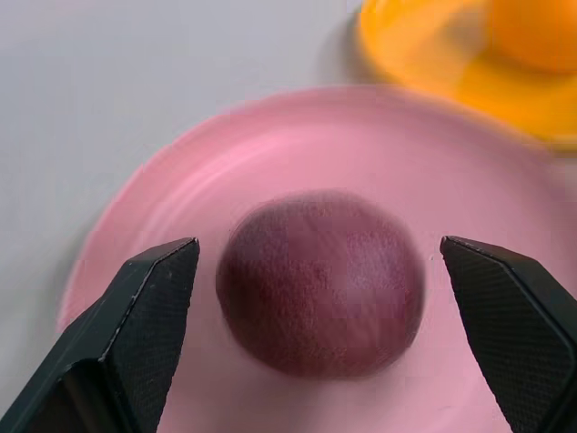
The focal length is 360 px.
Of the spot at (x=304, y=84) and the spot at (x=137, y=346), the camera is farther from the spot at (x=304, y=84).
Of the dark purplish-red fruit at pixel (x=322, y=283) and the orange fruit at pixel (x=542, y=29), the camera is farther from the orange fruit.
Of the spot at (x=389, y=324) and the spot at (x=545, y=184), the camera is farther from the spot at (x=545, y=184).
The depth of the spot at (x=417, y=116) is 0.17 m.
From the spot at (x=304, y=84) to the orange fruit at pixel (x=542, y=29) it is 0.13 m.
distance from the dark purplish-red fruit at pixel (x=322, y=283) to the spot at (x=417, y=116) is roughly 0.12 m
The real-world distance between the spot at (x=280, y=112) and the spot at (x=260, y=159) is approximately 0.03 m.
